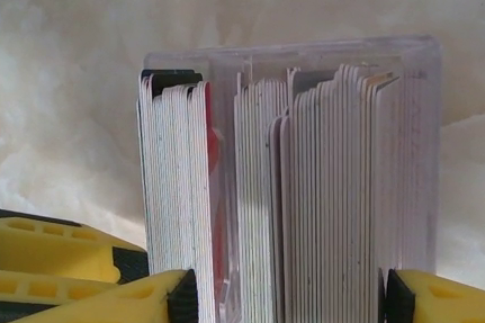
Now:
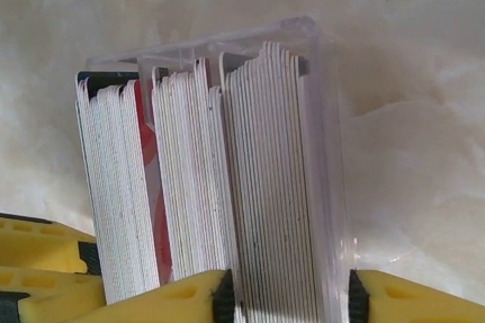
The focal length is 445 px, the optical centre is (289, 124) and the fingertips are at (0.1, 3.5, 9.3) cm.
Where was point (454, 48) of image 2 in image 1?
out of view
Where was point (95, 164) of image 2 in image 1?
[153, 168]
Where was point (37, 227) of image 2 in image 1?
[69, 231]
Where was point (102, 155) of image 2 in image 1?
[163, 159]
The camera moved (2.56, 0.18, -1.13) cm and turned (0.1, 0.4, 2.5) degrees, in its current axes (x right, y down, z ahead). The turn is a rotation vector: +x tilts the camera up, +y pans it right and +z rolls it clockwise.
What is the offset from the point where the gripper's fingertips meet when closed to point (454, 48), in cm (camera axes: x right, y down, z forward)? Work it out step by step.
Match in image 1: out of view, so can't triangulate
Depth ~ 14.5 cm
Right of the camera = (x - centre x) * depth / focal length = (454 - 289) * 14.5 / 445 = 5.4 cm
Down from the camera = (y - centre y) * depth / focal length = (48 - 124) * 14.5 / 445 = -2.5 cm
From the fingertips = (right, down, depth) - fingertips = (5.4, -2.5, 14.5) - (0.1, 3.5, 9.3) = (5.3, -6.0, 5.2) cm
Would the fingertips close on that exact spot? no
